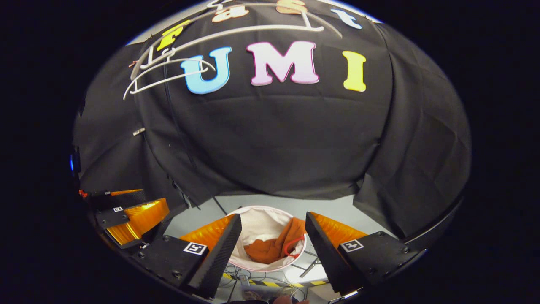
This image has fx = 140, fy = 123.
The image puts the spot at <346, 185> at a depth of 43.6 inches.
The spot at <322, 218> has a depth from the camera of 4.7 inches.
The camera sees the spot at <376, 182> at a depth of 34.2 inches.
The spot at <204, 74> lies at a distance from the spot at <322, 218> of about 32.3 inches.
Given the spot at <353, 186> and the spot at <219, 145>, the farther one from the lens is the spot at <353, 186>.
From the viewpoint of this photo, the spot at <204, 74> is 21.1 inches away.
